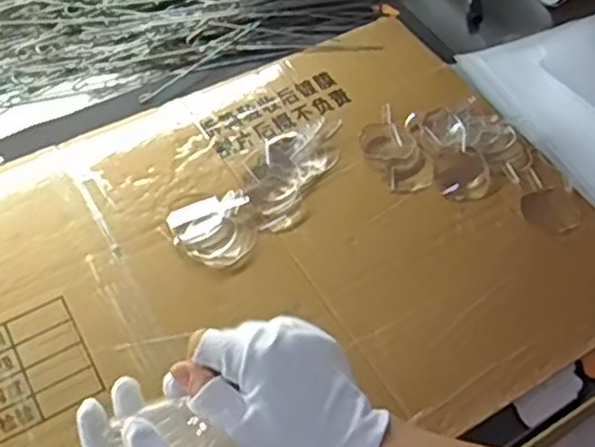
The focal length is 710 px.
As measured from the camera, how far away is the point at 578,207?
25.22 inches

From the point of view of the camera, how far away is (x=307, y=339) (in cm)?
41.9

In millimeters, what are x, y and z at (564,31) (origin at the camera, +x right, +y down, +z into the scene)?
(290, -208, 767)

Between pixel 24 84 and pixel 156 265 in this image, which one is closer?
pixel 156 265

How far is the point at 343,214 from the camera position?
24.91 inches

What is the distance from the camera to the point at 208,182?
2.118 feet

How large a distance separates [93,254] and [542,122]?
1.478 ft

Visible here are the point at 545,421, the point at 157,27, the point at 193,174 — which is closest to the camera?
the point at 545,421

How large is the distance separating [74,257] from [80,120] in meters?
0.164

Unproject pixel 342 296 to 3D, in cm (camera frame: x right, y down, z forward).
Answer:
(3.7, 6.1, 58.7)

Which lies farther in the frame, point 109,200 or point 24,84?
point 24,84

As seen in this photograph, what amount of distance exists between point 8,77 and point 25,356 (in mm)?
313

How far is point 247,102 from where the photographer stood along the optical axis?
0.710 m

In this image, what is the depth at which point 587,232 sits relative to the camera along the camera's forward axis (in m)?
0.627

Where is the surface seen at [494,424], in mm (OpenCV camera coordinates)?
(149, 152, 535)

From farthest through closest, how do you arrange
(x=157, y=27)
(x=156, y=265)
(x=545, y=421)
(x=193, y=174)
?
(x=157, y=27) → (x=193, y=174) → (x=156, y=265) → (x=545, y=421)

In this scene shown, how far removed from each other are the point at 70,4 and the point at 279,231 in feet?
1.100

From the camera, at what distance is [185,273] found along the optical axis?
59.1 cm

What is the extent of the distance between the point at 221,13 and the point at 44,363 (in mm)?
404

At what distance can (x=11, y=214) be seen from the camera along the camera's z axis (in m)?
0.618

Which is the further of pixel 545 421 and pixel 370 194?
pixel 370 194

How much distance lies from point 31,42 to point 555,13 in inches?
23.38

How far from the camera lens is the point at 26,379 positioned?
20.94 inches
